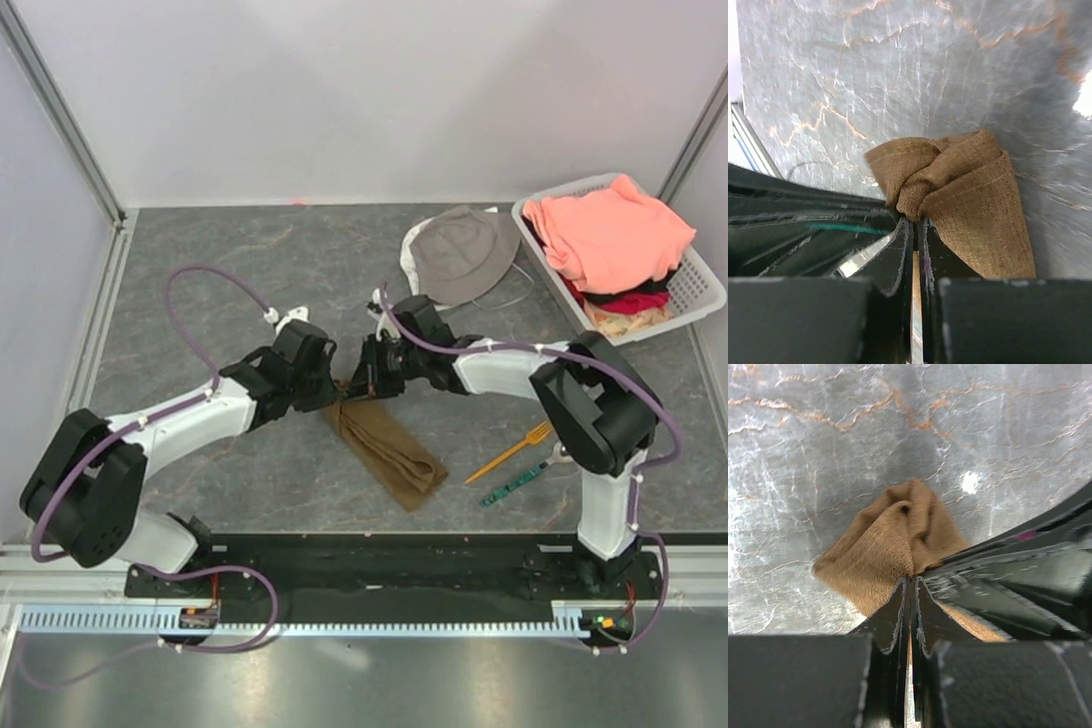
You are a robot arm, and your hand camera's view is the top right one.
> What's the range from the camera to point (811, 154), in cm?
34.2
> distance point (827, 77) and the napkin at (980, 201)
Use cm.
20.3
> For point (889, 28) and the napkin at (980, 201), how much farther from the camera is the first, in cm?
5.6
> Let me check the distance from point (1018, 115) to point (889, 28). Use cm.
11.0
